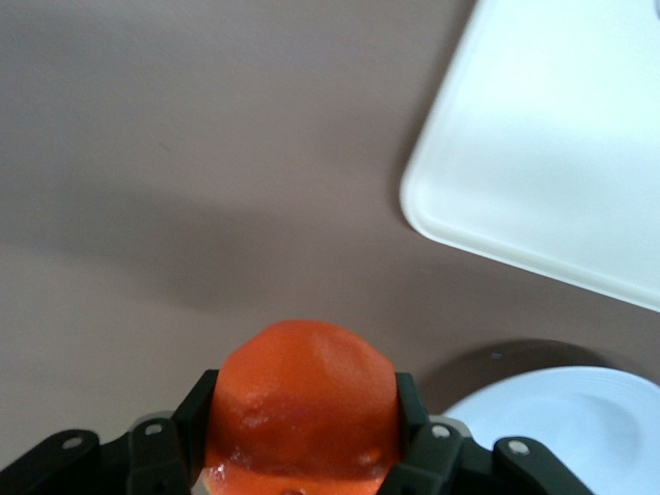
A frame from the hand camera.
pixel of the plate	(564, 423)
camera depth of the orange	118 millimetres
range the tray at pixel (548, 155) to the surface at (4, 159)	336 millimetres
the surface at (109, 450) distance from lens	109 millimetres
